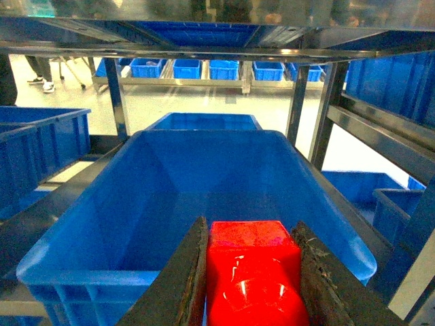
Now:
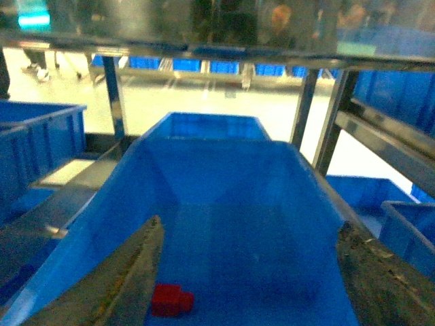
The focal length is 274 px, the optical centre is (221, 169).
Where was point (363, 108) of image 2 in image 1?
[353, 101]
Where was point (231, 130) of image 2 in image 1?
[228, 127]
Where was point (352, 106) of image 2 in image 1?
[342, 101]
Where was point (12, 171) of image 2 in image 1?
[22, 166]
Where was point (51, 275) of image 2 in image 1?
[61, 230]
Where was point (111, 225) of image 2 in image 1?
[112, 201]
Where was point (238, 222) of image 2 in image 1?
[233, 208]
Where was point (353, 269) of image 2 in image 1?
on the gripper
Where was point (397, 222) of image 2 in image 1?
[387, 207]
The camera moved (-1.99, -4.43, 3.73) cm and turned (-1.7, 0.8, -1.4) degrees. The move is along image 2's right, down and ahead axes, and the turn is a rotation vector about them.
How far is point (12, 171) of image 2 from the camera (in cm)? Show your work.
Match in image 1: (22, 166)
Lens distortion: small
With the camera's turn undone = (22, 166) rotated by (1.7, -0.8, 1.4) degrees = (16, 153)
Parallax in y = 153 − 171 = -18 px
Pixels from centre = 153 − 169 = -16 px
Depth = (focal length × move down − pixels from centre × move ahead) ÷ parallax = (274 × (-4.43) − (-16) × 3.73) ÷ (-18) = (-1213.82 − (-59.68)) ÷ (-18) = -1154.14 ÷ (-18) = 64.1 cm
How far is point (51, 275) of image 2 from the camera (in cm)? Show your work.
Match in image 1: (61, 230)
Lens distortion: small
With the camera's turn undone = (61, 230) rotated by (1.7, -0.8, 1.4) degrees = (55, 218)
Parallax in y = 218 − 275 = -57 px
Pixels from centre = 218 − 169 = 49 px
Depth = (focal length × move down − pixels from centre × move ahead) ÷ parallax = (274 × (-4.43) − 49 × 3.73) ÷ (-57) = (-1213.82 − 182.77) ÷ (-57) = -1396.59 ÷ (-57) = 24.5 cm
